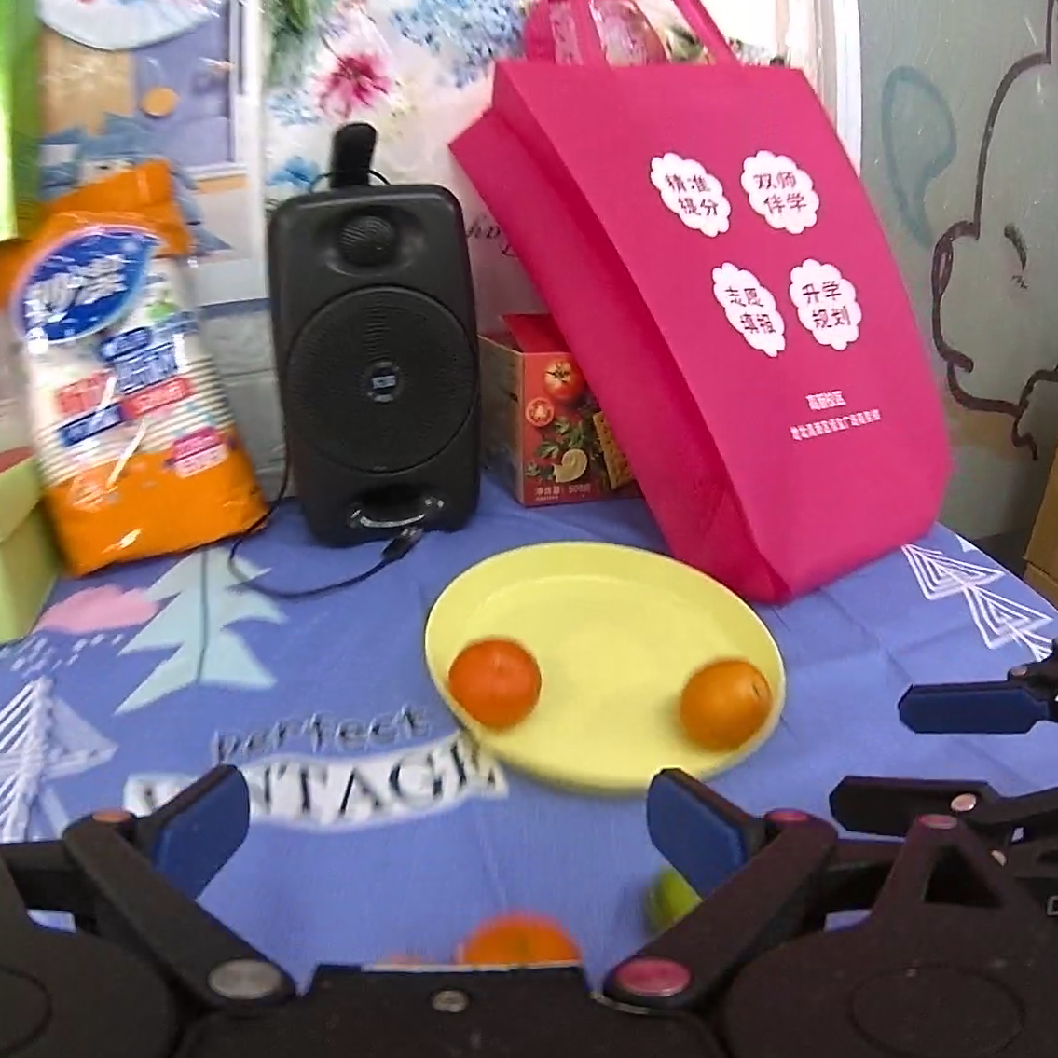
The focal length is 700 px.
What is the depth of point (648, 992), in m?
0.056
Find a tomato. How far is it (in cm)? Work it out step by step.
Position in the image: (495, 676)
Opposite edges: (463, 649), (528, 713)
Apparent size = sqrt((528 - 463)^2 + (713 - 649)^2) = 91 px
Actual size: about 4.1 cm
Distance = focal length * actual size / apparent size = 700 * 4.1 / 91 = 31.5 cm
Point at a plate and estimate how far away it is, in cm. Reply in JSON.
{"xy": [619, 625], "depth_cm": 37.9}
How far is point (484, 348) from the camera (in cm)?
50.5
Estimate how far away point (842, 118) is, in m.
0.470
